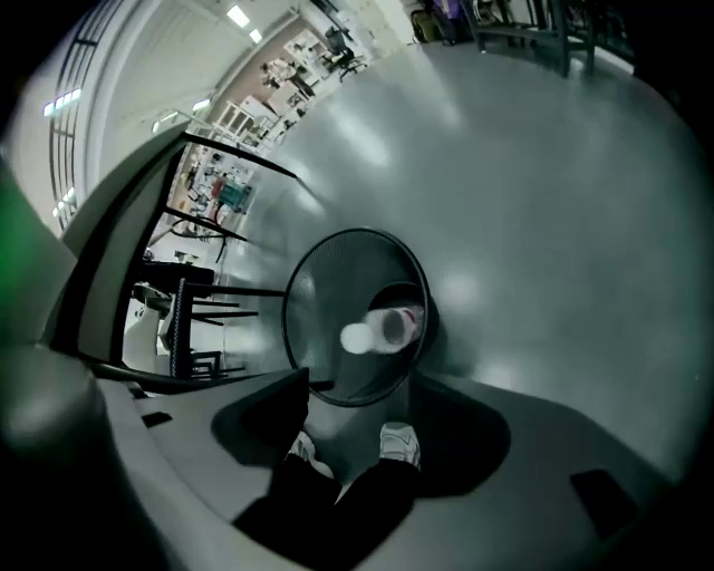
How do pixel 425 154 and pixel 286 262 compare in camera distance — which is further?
pixel 286 262

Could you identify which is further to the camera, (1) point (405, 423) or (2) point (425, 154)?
(2) point (425, 154)

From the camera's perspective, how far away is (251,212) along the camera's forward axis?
4.477ft

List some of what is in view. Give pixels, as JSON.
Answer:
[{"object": "bottle", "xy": [382, 331]}, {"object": "bin", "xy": [336, 336]}]

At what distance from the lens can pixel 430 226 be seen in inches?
16.34

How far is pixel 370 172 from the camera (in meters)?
0.580

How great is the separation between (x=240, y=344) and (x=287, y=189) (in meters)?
1.091

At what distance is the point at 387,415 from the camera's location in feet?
1.313

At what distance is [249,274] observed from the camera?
1.057m

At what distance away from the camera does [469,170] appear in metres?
0.370

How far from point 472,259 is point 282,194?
1172 mm

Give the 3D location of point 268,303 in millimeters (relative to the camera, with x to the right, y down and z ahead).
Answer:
(-456, 70, 826)

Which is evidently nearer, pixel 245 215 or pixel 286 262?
pixel 286 262

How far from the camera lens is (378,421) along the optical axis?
1.342 feet

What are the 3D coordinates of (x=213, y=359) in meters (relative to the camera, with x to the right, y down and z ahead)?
(-1.245, 0.607, 1.163)

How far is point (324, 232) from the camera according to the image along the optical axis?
656mm

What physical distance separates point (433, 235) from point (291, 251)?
24.71 inches

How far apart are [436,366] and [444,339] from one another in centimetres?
6.4
